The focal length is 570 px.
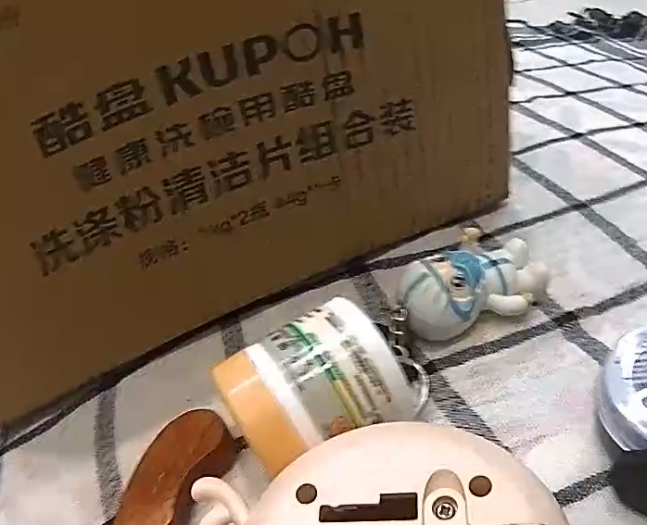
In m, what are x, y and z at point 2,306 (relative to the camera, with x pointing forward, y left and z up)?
(0.163, 0.103, -0.008)

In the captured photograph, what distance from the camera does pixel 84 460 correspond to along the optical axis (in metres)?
0.169

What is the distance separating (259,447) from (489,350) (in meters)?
0.086

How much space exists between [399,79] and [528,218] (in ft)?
0.284

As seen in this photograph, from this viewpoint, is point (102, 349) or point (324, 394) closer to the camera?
point (324, 394)

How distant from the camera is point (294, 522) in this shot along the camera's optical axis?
0.099 metres

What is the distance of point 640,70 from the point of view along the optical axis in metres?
0.391

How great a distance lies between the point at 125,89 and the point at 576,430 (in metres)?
0.160

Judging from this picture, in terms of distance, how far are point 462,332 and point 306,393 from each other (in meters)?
0.075

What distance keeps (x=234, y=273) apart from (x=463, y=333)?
0.264ft

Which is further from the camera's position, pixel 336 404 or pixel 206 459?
pixel 206 459

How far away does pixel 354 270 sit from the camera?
221mm

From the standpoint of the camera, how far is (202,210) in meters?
0.181

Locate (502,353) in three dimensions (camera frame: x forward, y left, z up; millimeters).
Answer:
(171, -56, -28)

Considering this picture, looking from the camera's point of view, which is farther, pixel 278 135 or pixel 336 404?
pixel 278 135

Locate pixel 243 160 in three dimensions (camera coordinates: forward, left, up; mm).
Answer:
(179, 26, 33)

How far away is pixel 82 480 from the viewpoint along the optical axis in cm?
16.3

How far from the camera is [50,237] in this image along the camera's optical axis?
0.162 metres

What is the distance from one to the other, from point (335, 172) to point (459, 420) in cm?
9.3

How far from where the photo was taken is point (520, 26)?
21.04 inches

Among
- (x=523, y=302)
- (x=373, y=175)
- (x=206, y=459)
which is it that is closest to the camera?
(x=206, y=459)

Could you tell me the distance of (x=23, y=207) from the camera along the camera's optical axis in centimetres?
15.4

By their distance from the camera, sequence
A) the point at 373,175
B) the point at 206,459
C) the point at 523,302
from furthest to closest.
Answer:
1. the point at 373,175
2. the point at 523,302
3. the point at 206,459
